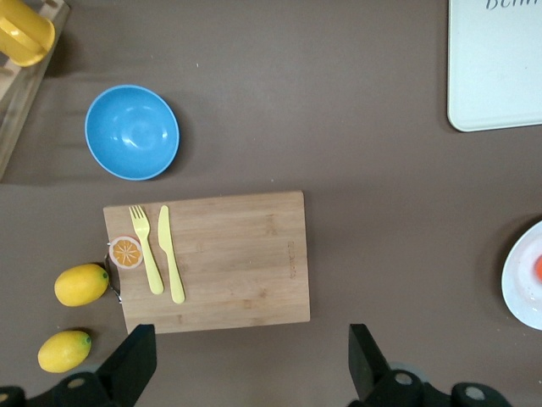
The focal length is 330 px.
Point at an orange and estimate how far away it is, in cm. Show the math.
Position in the image: (124, 249)
Edges: (109, 252), (141, 252)
Size in pixels = 141 - 109 = 32 px
Physical size ≈ 5.5 cm
Distance from the camera = focal length × physical size / size in pixels = 330 × 5.5 / 32 = 56.7 cm
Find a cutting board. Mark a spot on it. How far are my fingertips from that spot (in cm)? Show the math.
Where the fingertips would meet: at (253, 331), depth ≈ 16.4 cm
Cutting board: at (240, 246), depth ≈ 55.7 cm
Forward = object depth - fingertip depth = 55.7 - 16.4 = 39.3 cm
Right of the fingertips ≈ -4.7 cm
Down from the fingertips ≈ 0.4 cm
Total distance = √(forward² + right² + down²) = √(39.3² + (-4.7)² + 0.4²) = 39.6 cm
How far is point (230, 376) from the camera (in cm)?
62.4
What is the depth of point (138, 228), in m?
0.54
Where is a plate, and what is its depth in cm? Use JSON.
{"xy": [522, 283], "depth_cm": 58.8}
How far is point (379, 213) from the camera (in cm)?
56.6
